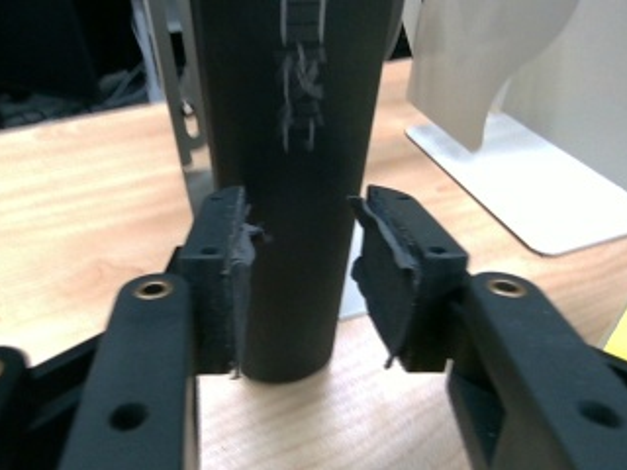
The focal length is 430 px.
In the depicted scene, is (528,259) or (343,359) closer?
(343,359)

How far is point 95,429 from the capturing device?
4.5 cm

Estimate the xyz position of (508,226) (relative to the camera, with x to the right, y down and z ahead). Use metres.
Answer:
(0.103, -0.005, 0.234)

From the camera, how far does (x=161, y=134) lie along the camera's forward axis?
30.1cm

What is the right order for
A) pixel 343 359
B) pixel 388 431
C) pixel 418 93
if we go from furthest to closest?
pixel 418 93 → pixel 343 359 → pixel 388 431

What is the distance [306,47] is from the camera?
0.083m

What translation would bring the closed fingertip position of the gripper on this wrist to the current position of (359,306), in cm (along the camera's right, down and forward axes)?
(2.0, 3.0, 7.9)

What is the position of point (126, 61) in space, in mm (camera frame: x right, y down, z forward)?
(-831, -771, 1818)

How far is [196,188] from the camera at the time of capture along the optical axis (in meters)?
0.249

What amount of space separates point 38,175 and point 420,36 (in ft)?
0.845

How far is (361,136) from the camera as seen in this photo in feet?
0.334

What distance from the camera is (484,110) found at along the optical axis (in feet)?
0.775

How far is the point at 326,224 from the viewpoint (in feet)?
0.365

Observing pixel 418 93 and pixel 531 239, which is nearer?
pixel 531 239

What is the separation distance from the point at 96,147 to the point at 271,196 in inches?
9.35

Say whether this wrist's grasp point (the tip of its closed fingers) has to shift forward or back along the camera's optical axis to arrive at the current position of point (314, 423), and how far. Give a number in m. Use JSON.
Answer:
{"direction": "forward", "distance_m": 0.041}

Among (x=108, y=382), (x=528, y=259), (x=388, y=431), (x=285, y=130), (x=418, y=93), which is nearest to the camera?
(x=108, y=382)

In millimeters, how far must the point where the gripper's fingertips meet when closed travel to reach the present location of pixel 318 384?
76

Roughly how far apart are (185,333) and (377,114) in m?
0.293

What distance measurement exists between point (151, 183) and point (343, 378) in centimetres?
16.9

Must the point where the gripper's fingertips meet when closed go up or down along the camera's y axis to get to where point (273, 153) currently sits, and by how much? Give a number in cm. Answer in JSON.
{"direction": "up", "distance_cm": 2.0}

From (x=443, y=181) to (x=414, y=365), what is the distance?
195 millimetres

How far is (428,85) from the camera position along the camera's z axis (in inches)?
10.75

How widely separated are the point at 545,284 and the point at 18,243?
0.265 meters

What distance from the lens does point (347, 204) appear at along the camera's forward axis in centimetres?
11.4

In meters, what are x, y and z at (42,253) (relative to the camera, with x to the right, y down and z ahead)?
(-0.140, 0.010, 0.208)

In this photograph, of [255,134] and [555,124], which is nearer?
[255,134]
